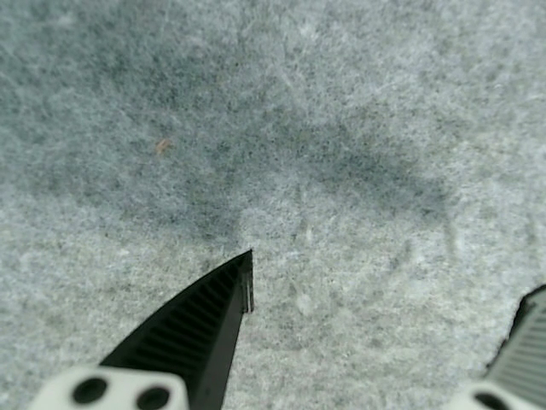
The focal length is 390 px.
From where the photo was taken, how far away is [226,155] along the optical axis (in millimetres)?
120

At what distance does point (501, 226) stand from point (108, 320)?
141mm

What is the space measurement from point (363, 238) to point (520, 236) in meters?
0.06

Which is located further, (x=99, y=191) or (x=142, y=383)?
(x=99, y=191)

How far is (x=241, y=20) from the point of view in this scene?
0.11 m

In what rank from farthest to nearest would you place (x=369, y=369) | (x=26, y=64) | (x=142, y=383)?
(x=369, y=369) → (x=26, y=64) → (x=142, y=383)

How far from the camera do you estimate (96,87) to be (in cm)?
11.2

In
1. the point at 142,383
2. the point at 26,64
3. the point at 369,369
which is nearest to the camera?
the point at 142,383

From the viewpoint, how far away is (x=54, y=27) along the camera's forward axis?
0.11 meters

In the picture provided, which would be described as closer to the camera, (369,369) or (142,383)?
(142,383)

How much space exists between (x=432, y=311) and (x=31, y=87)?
152 millimetres

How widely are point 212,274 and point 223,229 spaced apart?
0.02 metres

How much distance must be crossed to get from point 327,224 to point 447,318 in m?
0.06

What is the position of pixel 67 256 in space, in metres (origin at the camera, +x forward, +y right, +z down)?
(0.130, -0.066, 0.018)

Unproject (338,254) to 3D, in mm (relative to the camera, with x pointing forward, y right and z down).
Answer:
(134, 25, 18)

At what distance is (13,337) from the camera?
139 millimetres

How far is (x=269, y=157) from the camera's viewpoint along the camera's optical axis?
0.12 meters

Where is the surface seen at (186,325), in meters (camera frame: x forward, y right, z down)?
(0.096, -0.020, 0.030)

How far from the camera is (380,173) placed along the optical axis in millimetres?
125

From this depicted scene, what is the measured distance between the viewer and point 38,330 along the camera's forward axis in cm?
13.9

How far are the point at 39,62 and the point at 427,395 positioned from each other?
18.1cm

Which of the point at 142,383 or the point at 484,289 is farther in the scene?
the point at 484,289

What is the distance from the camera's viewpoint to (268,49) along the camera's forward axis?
110 millimetres
